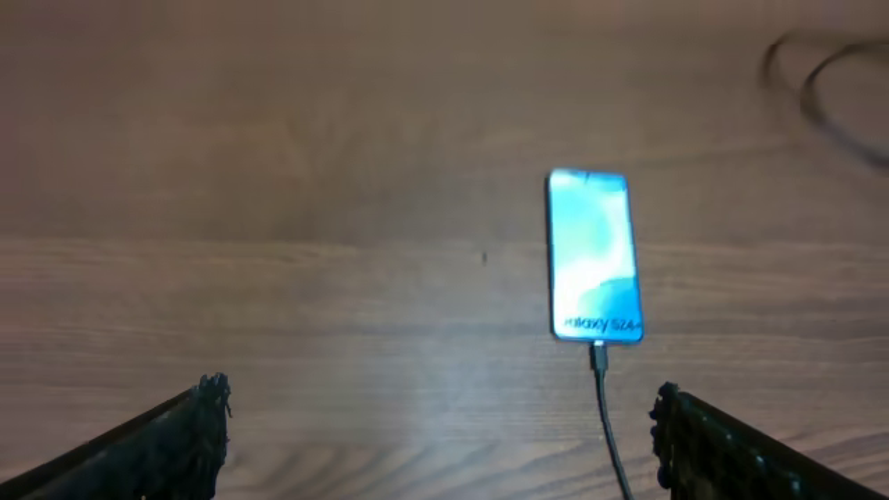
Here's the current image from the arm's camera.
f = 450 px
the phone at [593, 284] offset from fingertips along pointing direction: 0.260 metres
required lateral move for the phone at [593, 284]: right
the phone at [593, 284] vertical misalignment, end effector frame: down: 0.121 metres
